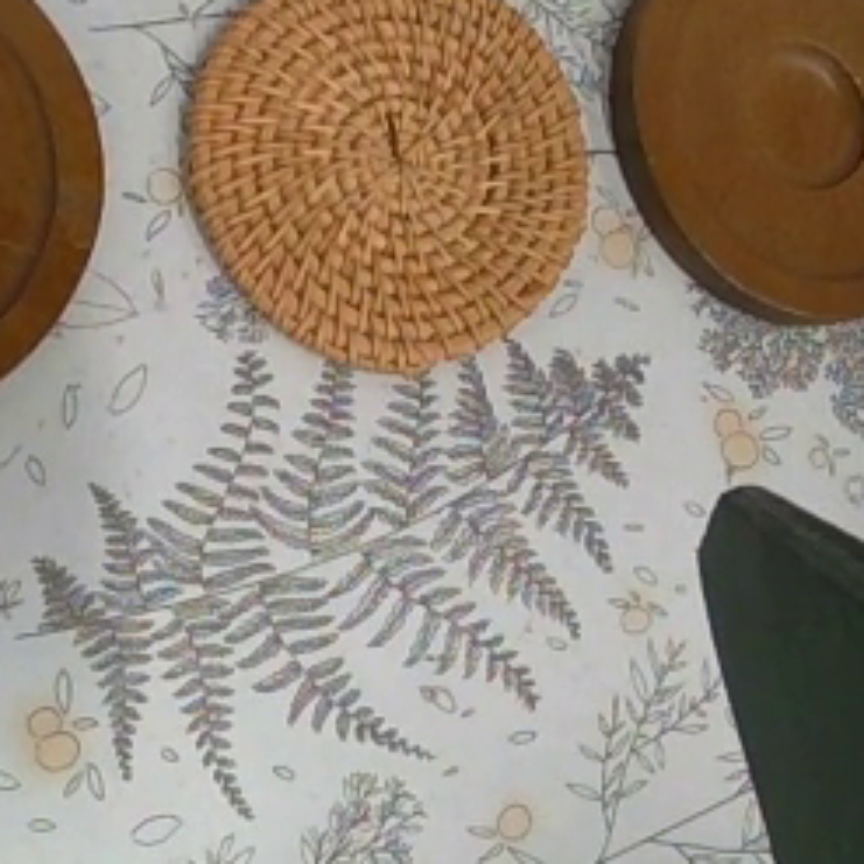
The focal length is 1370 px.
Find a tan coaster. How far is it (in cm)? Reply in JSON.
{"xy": [383, 152], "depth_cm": 31.3}
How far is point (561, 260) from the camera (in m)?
0.324
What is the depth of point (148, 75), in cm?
30.3
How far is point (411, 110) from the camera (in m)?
0.317
